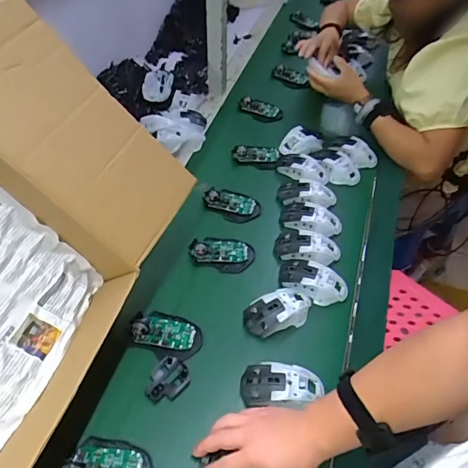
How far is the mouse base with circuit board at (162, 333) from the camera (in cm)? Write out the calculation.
Endpoints: (130, 322), (202, 345)
Real span ≈ 11.7 cm
Apparent span = sqrt((202 - 130)^2 + (345 - 322)^2) = 76 px
Focal length ≈ 430 px
Distance = focal length * real span / apparent span = 430 * 11.7 / 76 = 66.2 cm
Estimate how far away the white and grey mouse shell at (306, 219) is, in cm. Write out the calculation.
Endpoints: (280, 211), (342, 225)
Real span ≈ 11.9 cm
Apparent span = sqrt((342 - 280)^2 + (225 - 211)^2) = 64 px
Distance = focal length * real span / apparent span = 430 * 11.9 / 64 = 80.0 cm
